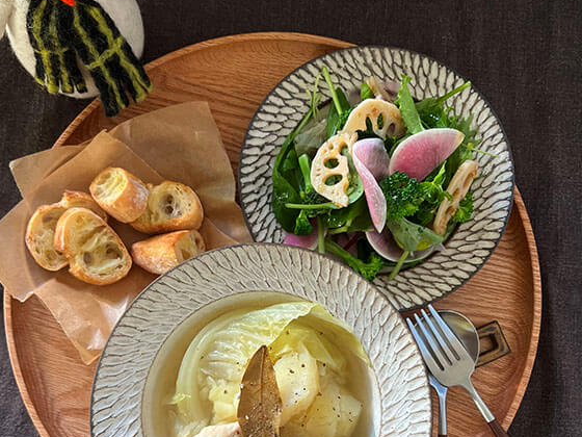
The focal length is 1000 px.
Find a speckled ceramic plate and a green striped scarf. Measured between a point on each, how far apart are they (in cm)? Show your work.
Speckled ceramic plate: at (150, 432), depth ≈ 66.8 cm
Green striped scarf: at (85, 48), depth ≈ 70.0 cm
Difference across the image ≈ 26.8 cm
Depth difference = 70.0 - 66.8 = 3.2 cm
Total distance = √(difference across the image² + depth difference²) = √(26.8² + 3.2²) = 27.0 cm
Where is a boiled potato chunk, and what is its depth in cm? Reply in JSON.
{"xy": [324, 416], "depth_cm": 67.1}
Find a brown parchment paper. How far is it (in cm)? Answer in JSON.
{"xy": [76, 171], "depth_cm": 73.7}
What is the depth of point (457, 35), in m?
0.794
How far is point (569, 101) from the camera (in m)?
0.784
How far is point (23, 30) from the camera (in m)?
0.698
